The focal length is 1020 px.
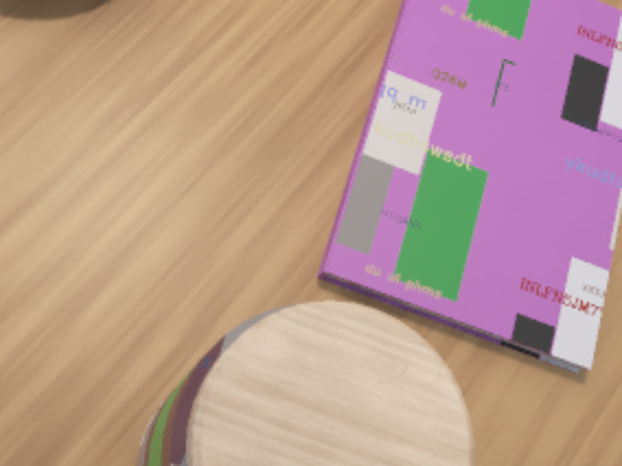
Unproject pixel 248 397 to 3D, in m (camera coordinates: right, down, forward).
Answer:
(-0.016, 0.042, 0.262)

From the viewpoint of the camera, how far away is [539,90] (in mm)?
451

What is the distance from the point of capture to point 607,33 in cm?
46.9

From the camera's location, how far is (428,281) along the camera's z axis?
41.3 cm

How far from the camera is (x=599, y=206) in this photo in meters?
0.442

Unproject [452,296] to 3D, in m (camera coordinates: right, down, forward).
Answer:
(0.057, 0.026, 0.414)

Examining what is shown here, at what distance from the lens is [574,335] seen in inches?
16.62

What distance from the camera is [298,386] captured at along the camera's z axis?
26.6 centimetres

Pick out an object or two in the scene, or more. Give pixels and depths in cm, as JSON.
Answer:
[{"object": "jar", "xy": [309, 458], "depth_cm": 26.2}, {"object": "book", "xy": [493, 156], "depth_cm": 43.6}]

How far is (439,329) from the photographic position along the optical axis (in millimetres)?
421

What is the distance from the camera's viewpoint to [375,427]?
0.268 meters
